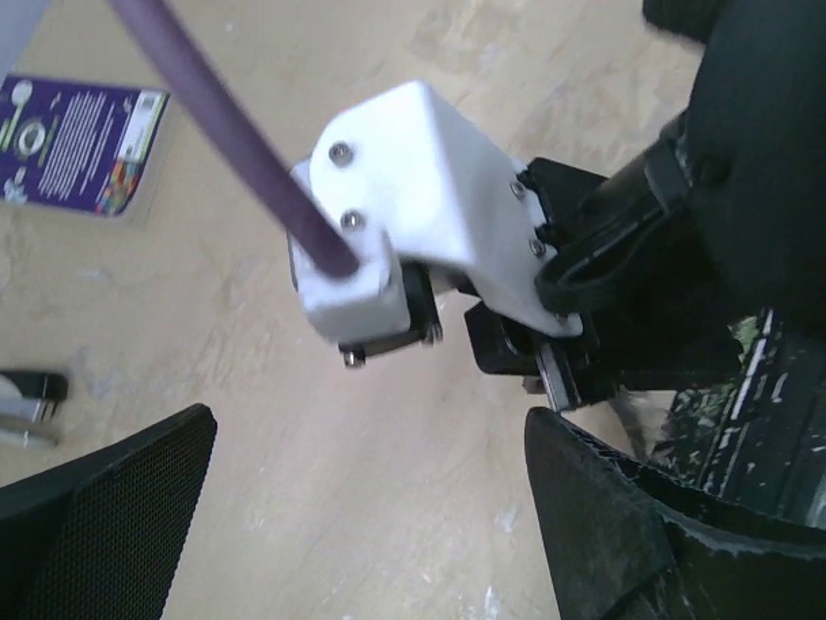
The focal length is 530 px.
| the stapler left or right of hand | left |
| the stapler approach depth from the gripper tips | 17.5 centimetres |
